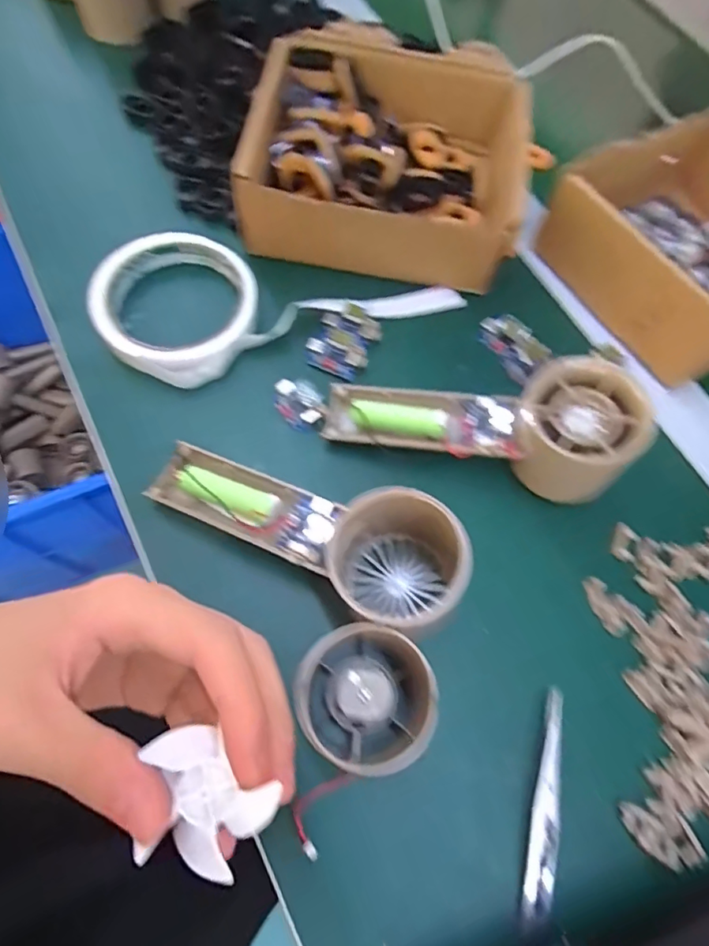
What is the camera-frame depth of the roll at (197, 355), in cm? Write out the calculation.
Opposite edges: (86, 310), (257, 310)
Real span parallel to the image plane ≈ 10.1 cm
Apparent span = 257 − 86 = 171 px
Focal length ≈ 510 px
Depth = focal length × real span / apparent span = 510 × 10.1 / 171 = 30.1 cm
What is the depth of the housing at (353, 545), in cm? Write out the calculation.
Opposite edges: (179, 441), (459, 603)
Real span parallel to the image plane ≈ 15.9 cm
Apparent span = √((459 − 179)² + (603 − 441)²) = 323 px
Depth = focal length × real span / apparent span = 510 × 15.9 / 323 = 25.1 cm
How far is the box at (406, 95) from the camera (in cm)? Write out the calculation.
Opposite edges: (242, 130), (528, 179)
Real span parallel to the image plane ≈ 18.9 cm
Apparent span = √((528 − 242)² + (179 − 130)²) = 290 px
Depth = focal length × real span / apparent span = 510 × 18.9 / 290 = 33.2 cm
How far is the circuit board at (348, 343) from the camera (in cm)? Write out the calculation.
Opposite edges: (353, 304), (321, 371)
Real span parallel to the image plane ≈ 4.5 cm
Apparent span = √((353 − 321)² + (371 − 304)²) = 74 px
Depth = focal length × real span / apparent span = 510 × 4.5 / 74 = 31.0 cm
